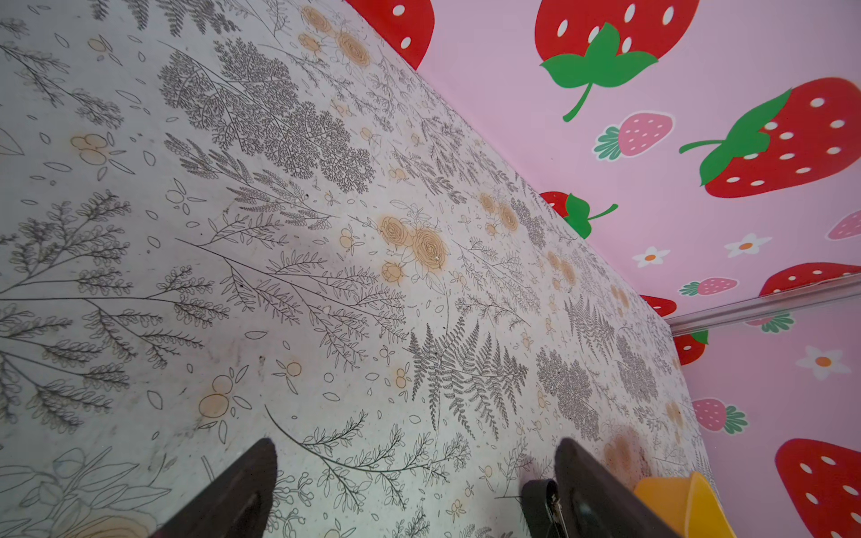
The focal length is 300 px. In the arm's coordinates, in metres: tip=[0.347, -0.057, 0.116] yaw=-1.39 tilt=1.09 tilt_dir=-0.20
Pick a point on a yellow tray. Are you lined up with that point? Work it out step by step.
Yellow tray: pixel (685, 503)
Going straight down, the gripper lands at: (303, 457)
Offset right in the picture ≈ 0.381 m
Offset up in the picture ≈ -0.042 m
Picture right, in the arm's axes = (cos(yaw), sin(yaw)) = (cos(-1.39), sin(-1.39)) = (0.180, -0.984)
Picture up, in the arm's axes = (-sin(yaw), cos(yaw)) = (0.984, 0.180)
Move = offset right × picture right + offset up × picture up = 0.381 × (0.180, -0.984) + (-0.042) × (0.984, 0.180) = (0.027, -0.382) m
Target = tip + move = (0.347, -0.057) + (0.027, -0.382) = (0.374, -0.439) m
Distance to move = √(0.027² + (-0.382)²) = 0.383 m
Lined up (within 0.02 m)? 0.383 ≥ 0.02, so no
